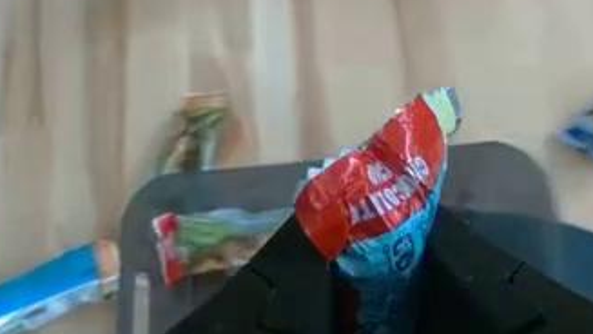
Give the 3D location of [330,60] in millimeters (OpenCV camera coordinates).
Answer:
(23, -70, 383)

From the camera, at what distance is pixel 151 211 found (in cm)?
29.6

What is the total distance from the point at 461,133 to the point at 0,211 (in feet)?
0.946

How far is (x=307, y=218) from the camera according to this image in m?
0.084

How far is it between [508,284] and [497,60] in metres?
0.327

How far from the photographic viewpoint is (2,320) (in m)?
0.332

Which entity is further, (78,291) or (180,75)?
(180,75)

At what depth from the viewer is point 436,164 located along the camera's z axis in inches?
3.46

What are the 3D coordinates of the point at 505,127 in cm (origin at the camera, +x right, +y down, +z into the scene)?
(12.7, -2.4, 35.5)

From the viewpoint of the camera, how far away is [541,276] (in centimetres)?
7.2

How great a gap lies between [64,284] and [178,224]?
0.078m

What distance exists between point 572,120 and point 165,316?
0.259m

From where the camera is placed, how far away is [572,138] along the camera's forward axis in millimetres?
341

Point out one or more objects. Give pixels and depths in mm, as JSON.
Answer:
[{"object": "red bar", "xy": [378, 206], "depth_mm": 81}]

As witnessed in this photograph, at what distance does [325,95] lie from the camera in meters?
0.376

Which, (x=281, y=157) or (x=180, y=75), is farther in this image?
(x=180, y=75)

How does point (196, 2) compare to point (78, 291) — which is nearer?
point (78, 291)

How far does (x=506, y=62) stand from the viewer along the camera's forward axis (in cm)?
36.9
